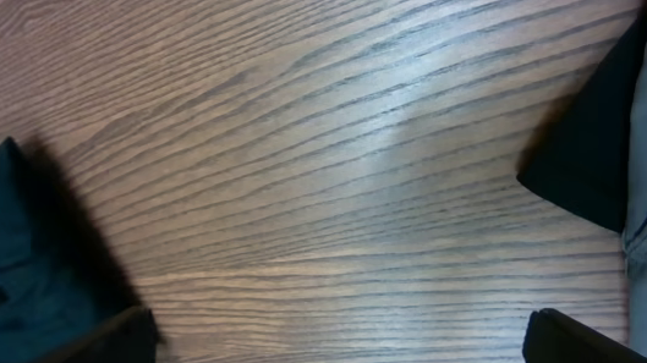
Input: How far is point 561,204 from where the picture was taken?
(A) 0.078 meters
(B) 0.120 meters
(C) 0.185 meters
Output: (C)
Input: What's the z-distance of point 140,346 from the camera?
(A) 0.013 meters
(B) 0.047 meters
(C) 0.025 meters
(D) 0.089 meters
Output: (D)
Input: how far away is point 417,38 from the camera in this shot
(A) 0.196 meters
(B) 0.054 meters
(C) 0.374 meters
(D) 0.103 meters
Output: (A)
Input: For this image, determine the depth of point 221,69.
(A) 0.153 meters
(B) 0.240 meters
Output: (B)
Input: What is the depth value of point 15,166?
(A) 0.298 meters
(B) 0.588 meters
Output: (A)
Input: Distance of point 416,54 from the lens?
(A) 0.028 meters
(B) 0.199 meters
(C) 0.103 meters
(D) 0.054 meters
Output: (B)
Input: I need to know: is point 154,221 over 0.7 meters from the camera?
(A) No
(B) Yes
Output: (A)
